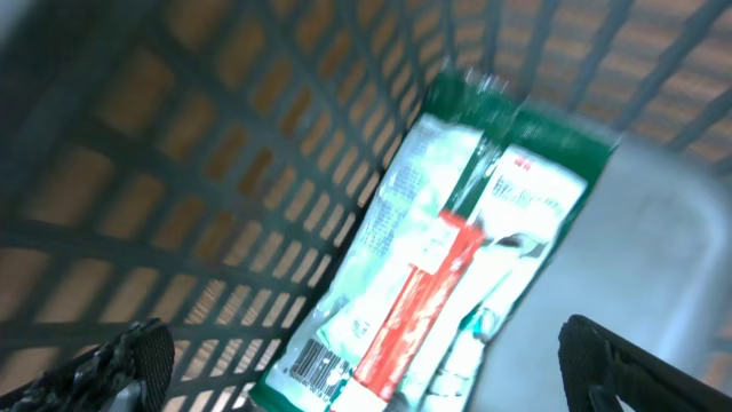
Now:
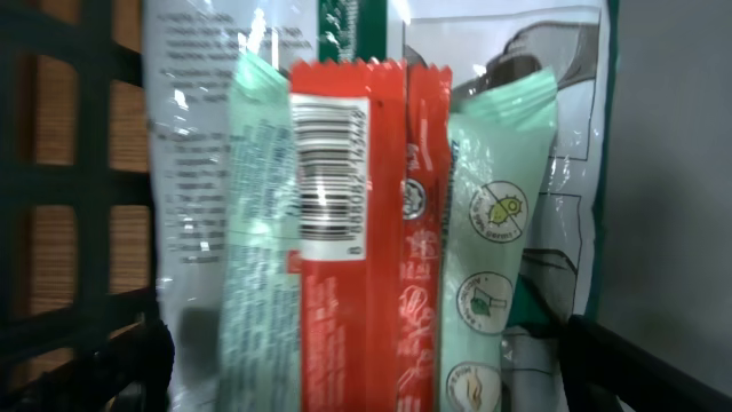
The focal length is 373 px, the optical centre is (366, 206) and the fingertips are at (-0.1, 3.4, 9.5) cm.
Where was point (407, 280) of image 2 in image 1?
[444, 286]
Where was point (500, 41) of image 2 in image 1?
[510, 232]
